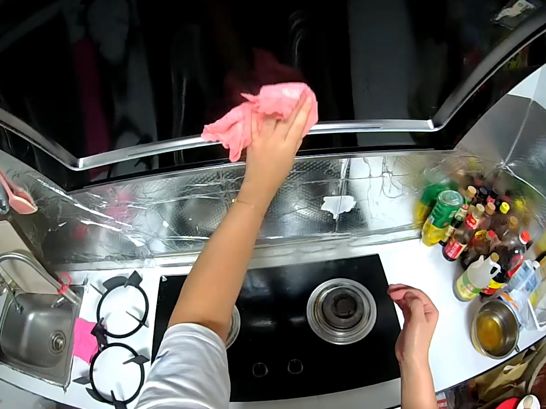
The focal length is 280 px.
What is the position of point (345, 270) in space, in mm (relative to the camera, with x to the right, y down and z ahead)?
(289, 258, 1068)

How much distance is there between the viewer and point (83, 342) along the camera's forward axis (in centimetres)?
68.0

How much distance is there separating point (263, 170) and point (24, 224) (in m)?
0.896

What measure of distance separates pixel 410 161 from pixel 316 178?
0.265 m

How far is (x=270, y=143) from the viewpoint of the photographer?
41.2 centimetres

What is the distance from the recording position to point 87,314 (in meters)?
0.767

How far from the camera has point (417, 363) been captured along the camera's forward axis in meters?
0.321

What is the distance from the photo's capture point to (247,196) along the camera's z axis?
0.432 meters

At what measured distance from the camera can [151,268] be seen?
908 millimetres

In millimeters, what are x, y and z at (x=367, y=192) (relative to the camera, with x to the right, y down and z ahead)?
(263, -36, 748)

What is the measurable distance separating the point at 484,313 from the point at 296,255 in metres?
0.682

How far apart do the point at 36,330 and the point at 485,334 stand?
1.785 meters

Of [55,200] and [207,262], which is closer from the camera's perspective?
[207,262]

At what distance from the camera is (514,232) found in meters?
0.653

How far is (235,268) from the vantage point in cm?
37.1

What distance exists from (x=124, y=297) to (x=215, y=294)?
66.8 centimetres

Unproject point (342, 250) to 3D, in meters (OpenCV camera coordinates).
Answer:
(0.230, 0.150, 0.900)

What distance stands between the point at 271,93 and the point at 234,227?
19.1 cm

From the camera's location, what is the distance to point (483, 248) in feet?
2.431
